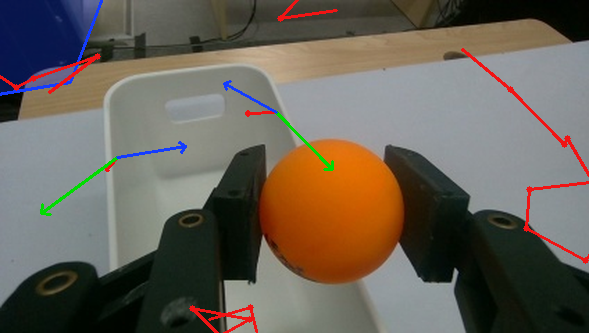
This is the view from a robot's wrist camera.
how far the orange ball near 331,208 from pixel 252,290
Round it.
6 in
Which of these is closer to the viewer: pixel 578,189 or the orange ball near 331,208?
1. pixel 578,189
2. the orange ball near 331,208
2.
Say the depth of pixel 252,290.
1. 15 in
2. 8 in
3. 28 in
2.
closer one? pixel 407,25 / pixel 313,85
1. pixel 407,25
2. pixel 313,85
2.
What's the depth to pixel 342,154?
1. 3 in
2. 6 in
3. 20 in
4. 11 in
1.
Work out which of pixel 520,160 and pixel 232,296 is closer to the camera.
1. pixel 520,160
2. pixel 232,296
2.
